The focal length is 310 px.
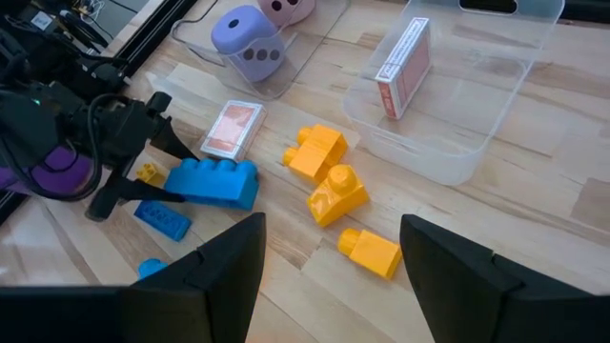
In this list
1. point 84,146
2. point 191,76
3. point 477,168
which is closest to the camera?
point 477,168

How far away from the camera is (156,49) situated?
654 millimetres

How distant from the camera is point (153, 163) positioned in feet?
1.635

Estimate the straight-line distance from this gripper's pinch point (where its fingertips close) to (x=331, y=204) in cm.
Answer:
21.3

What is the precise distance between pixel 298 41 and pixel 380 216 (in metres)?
0.321

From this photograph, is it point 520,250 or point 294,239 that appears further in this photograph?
point 294,239

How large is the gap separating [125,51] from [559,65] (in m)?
0.753

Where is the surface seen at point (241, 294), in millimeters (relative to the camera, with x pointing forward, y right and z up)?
(79, -16, -31)

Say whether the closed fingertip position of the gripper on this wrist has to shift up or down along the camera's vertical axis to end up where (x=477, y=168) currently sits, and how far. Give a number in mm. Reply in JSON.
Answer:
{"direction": "up", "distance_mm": 23}

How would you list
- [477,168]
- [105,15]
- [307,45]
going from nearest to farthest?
1. [477,168]
2. [307,45]
3. [105,15]

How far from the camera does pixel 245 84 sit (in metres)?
0.468

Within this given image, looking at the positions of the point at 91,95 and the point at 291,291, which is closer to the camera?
the point at 291,291

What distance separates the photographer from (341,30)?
0.478 metres

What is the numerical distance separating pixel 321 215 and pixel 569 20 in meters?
0.360

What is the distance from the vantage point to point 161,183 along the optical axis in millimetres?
471

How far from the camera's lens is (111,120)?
1.104 feet

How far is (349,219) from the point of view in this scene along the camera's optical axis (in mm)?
342

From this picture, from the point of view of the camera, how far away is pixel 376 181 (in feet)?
1.148

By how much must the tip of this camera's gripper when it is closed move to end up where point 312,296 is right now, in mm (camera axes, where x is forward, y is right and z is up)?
(210, -4, -110)

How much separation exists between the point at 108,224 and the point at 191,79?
281 millimetres

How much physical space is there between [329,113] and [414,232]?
337 millimetres

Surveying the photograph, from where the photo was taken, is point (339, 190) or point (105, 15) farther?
point (105, 15)

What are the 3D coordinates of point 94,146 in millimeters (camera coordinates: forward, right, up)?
(336, -230, 29)

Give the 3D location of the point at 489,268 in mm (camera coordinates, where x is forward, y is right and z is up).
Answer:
(67, 40, -21)

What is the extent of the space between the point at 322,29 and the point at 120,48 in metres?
0.498

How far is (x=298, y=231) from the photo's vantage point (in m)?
0.357

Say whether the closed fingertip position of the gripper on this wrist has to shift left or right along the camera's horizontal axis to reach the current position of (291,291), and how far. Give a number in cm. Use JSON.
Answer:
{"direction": "left", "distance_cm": 2.6}
